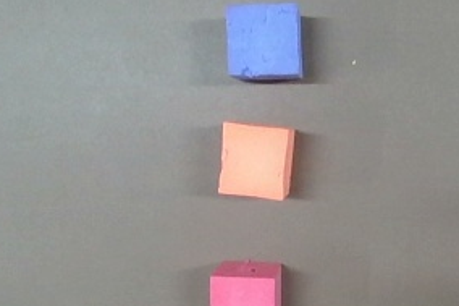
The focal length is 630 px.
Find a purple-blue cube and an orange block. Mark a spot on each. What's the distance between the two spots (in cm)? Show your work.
Purple-blue cube: pixel (262, 42), depth ≈ 53.6 cm
Orange block: pixel (257, 159), depth ≈ 55.1 cm
Offset in the image plane ≈ 9.8 cm
Depth offset = 55.1 − 53.6 = 1.5 cm
Straight-line distance = √(offset in the image plane² + depth offset²) = √(9.8² + 1.5²) = 9.9 cm
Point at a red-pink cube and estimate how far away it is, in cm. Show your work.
Pixel: (244, 301)
Edges: (209, 301), (282, 301)
Apparent size = 282 − 209 = 73 px
Physical size ≈ 6.7 cm
Depth = focal length × physical size / apparent size = 630 × 6.7 / 73 = 57.8 cm
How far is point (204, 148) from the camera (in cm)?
61.1
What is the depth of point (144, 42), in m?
0.595
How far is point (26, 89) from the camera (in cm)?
60.6
